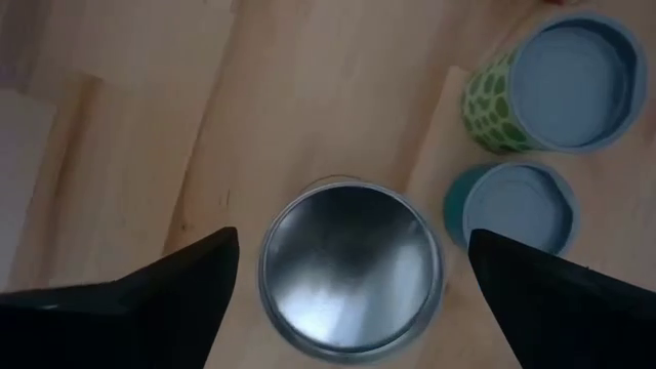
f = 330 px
**Question:** How far past the fingertips, in the pointing direction, is the teal tuna can near column 515, row 206? Round it. Reply in plain English.
**Answer:** 3 inches forward.

**Question:** Is the gripper's aim off the teal tuna can near column 515, row 206 by no more than 2 inches?
**Answer:** no

**Question:** I need to know whether the silver-topped can near column 349, row 269 is less than 1 inch from the hand's fingertips.
**Answer:** yes

